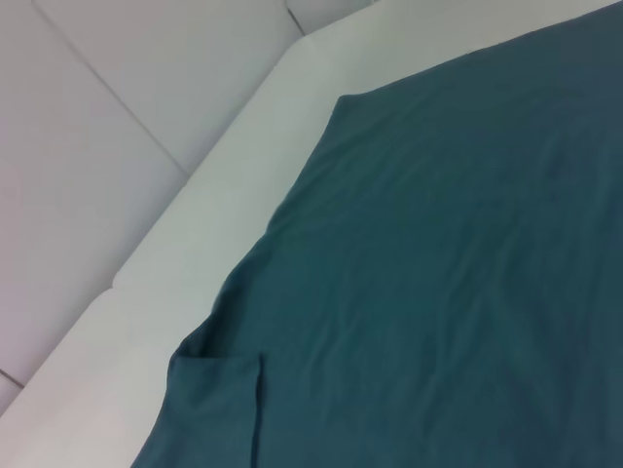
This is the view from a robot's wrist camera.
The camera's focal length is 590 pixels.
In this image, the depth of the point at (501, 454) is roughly 12.1 inches.
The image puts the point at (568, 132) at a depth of 18.0 inches.
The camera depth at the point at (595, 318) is 13.0 inches.
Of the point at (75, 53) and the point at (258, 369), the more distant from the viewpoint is the point at (75, 53).
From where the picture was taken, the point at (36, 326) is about 30.4 inches away.
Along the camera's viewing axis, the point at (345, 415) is 15.2 inches out.
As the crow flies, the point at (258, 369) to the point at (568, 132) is 12.0 inches.
